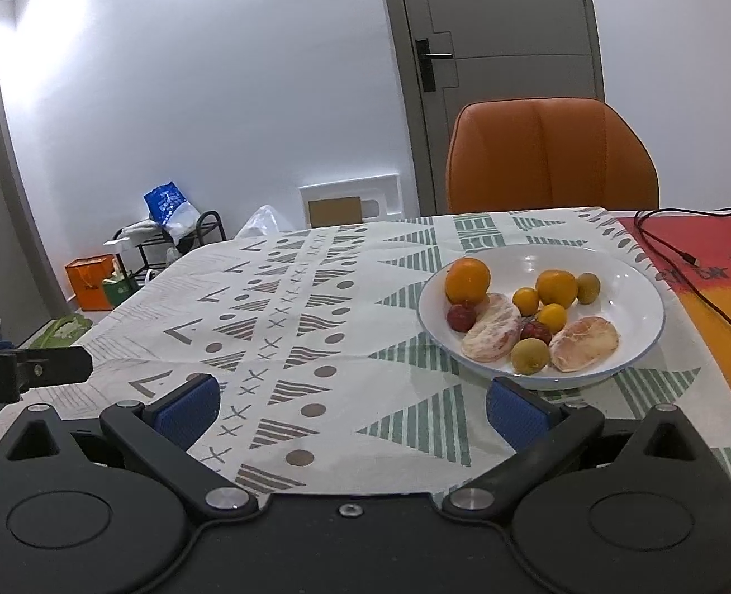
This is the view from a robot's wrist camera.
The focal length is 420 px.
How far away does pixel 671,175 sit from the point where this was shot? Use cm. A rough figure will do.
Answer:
about 104 cm
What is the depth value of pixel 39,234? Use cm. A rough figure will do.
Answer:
about 213 cm
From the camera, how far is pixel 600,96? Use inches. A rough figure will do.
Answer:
about 57 in
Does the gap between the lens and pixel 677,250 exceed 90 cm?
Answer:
no
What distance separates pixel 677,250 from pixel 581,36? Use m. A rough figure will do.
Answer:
about 1.51 m
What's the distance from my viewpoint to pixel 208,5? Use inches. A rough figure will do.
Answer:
about 59 in
